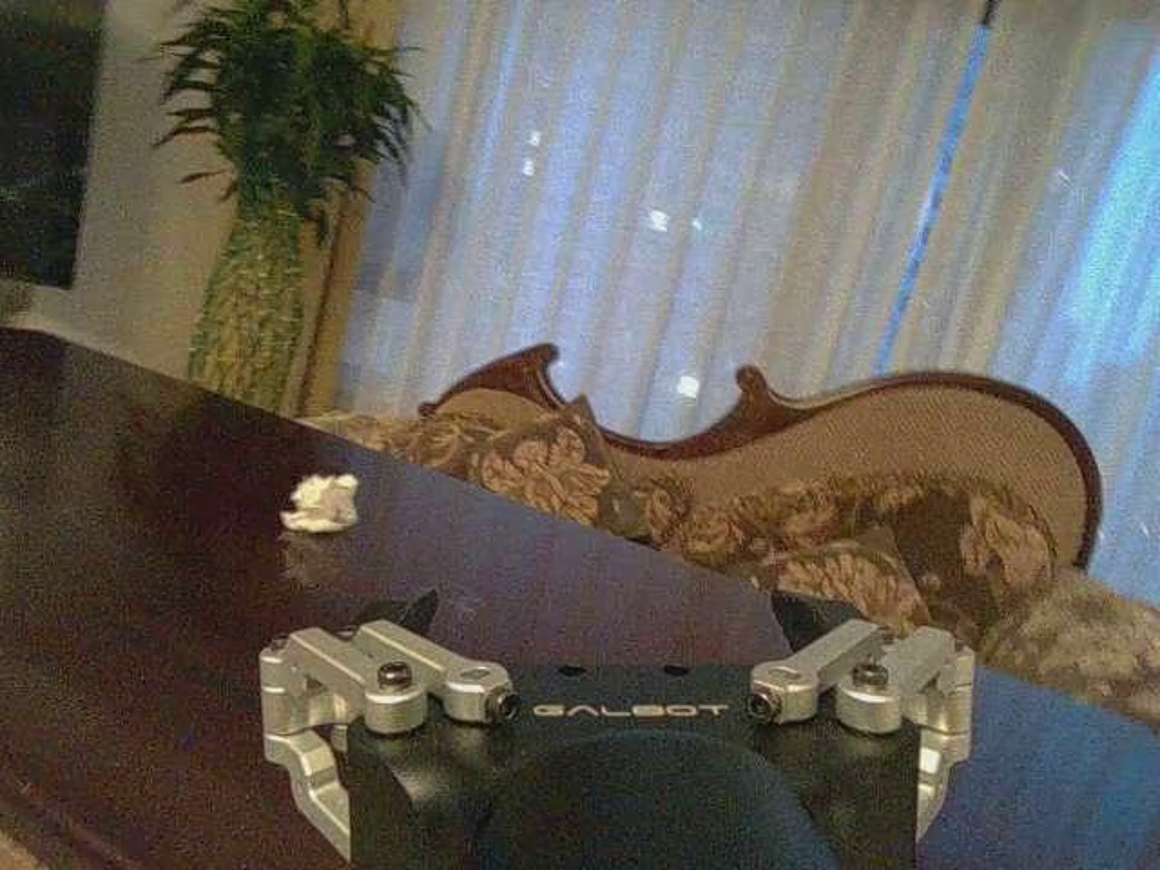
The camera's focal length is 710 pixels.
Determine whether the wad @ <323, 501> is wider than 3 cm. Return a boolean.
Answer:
True
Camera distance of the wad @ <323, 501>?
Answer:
45.6 cm
